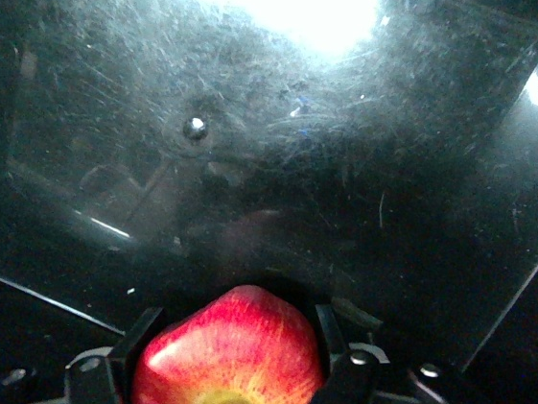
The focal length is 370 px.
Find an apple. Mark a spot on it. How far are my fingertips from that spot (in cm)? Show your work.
Where the fingertips would meet: at (240, 322), depth ≈ 16.4 cm
Apple: at (245, 352), depth ≈ 12.3 cm
Forward = object depth - fingertip depth = 12.3 - 16.4 = -4.1 cm
Right of the fingertips ≈ 0.4 cm
Down from the fingertips ≈ -0.6 cm
Straight-line distance = √(forward² + right² + down²) = √((-4.1)² + 0.4² + (-0.6)²) = 4.2 cm
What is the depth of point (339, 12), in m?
0.130
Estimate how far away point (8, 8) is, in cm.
14.5
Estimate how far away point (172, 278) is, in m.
0.170
